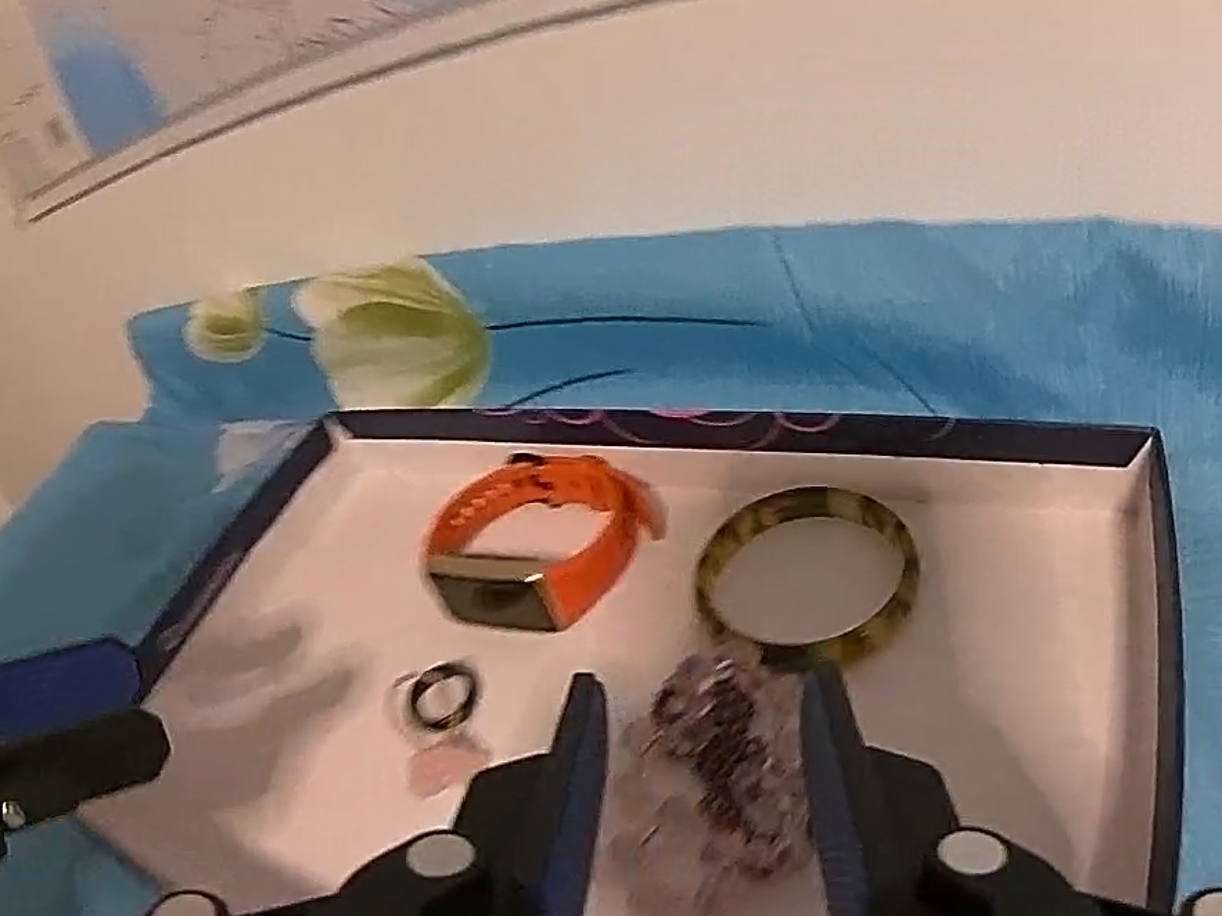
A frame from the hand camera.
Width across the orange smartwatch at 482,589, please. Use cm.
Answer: ~6.6 cm.
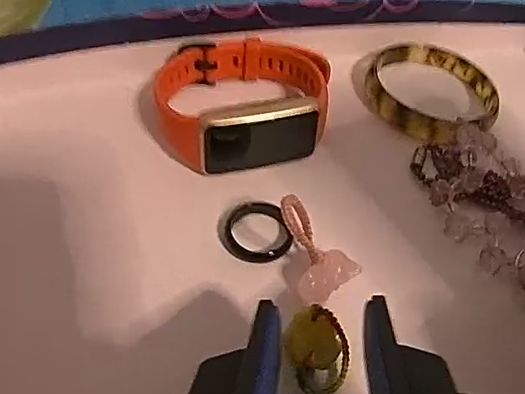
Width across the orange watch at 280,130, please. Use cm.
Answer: ~6.0 cm.
